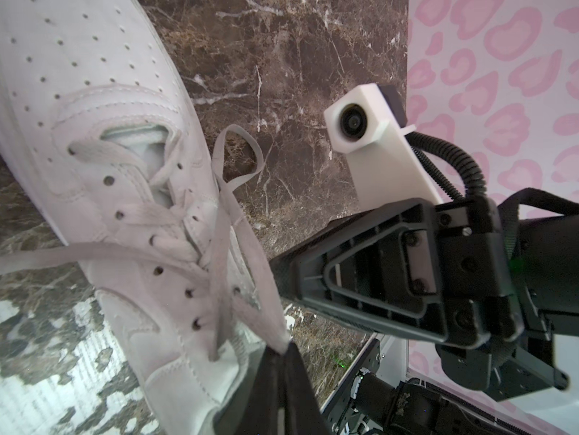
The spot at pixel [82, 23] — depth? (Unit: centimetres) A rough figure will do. Approx. 9 cm
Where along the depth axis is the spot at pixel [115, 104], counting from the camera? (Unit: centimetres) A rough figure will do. Approx. 10 cm
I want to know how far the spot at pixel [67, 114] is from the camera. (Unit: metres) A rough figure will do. Approx. 0.09 m
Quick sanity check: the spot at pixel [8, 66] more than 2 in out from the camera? Yes
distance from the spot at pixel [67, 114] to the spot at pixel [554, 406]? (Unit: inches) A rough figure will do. Approx. 13 in
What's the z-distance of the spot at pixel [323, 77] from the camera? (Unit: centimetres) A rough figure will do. Approx. 30 cm
